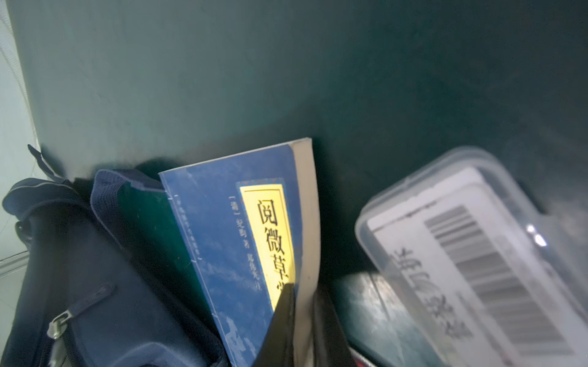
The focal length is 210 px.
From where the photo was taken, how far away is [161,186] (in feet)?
0.555

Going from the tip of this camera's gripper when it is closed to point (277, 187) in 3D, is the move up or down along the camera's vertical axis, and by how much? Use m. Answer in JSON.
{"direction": "up", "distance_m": 0.047}

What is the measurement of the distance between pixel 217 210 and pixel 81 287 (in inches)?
7.68

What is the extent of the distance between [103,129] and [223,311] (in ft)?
0.656

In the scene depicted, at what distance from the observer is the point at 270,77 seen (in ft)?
0.295

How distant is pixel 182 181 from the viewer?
0.135 m

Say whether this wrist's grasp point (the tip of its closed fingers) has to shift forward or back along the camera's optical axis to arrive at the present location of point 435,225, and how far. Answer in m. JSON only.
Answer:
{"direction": "back", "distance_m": 0.033}

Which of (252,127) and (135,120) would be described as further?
(135,120)

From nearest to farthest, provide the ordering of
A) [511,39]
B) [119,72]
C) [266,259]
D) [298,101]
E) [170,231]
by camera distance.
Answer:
[511,39], [298,101], [266,259], [119,72], [170,231]

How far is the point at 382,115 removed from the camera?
7.1 centimetres

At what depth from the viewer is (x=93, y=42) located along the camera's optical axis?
6.41 inches

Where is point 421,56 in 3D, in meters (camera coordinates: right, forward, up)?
(0.036, 0.061, 0.034)

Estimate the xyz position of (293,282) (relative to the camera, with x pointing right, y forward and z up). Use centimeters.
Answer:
(-0.3, 9.5, -4.5)

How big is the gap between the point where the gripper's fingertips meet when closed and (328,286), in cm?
2.0

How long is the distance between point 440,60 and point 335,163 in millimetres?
44

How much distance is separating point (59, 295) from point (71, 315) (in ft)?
0.082

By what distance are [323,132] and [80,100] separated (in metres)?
0.275

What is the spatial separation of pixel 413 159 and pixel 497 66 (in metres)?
0.030

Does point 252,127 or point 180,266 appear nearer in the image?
point 252,127

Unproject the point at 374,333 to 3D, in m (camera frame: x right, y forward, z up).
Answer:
(0.036, 0.099, -0.070)

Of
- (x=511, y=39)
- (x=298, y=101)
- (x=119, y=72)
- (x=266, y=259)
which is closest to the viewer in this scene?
(x=511, y=39)

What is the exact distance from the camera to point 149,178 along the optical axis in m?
0.179

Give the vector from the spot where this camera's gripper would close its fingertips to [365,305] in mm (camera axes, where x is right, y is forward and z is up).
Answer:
(32, 2, -5)

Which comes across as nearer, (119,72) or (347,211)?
(347,211)

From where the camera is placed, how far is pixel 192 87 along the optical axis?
118mm

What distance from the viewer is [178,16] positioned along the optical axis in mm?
108

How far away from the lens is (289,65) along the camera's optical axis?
0.084m
